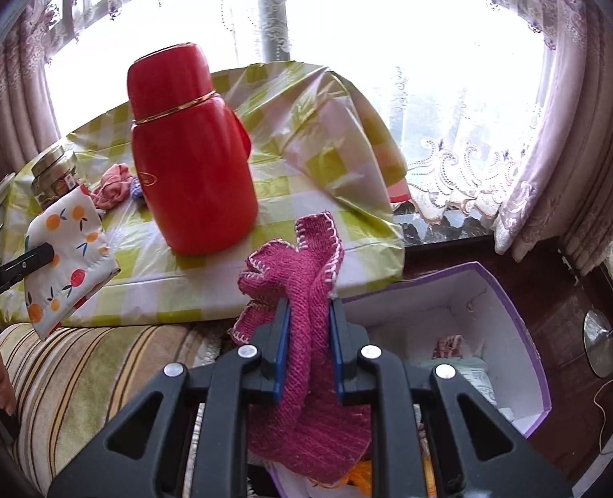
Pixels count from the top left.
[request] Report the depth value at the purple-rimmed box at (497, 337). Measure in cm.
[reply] approximately 24.6 cm
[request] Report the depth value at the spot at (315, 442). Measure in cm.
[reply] approximately 7.9 cm
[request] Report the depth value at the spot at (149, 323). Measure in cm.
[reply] approximately 22.4 cm
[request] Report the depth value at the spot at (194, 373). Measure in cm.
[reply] approximately 6.9 cm
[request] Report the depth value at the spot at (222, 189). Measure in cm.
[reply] approximately 23.6 cm
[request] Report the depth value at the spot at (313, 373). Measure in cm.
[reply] approximately 9.3 cm
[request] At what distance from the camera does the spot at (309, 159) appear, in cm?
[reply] approximately 35.5 cm
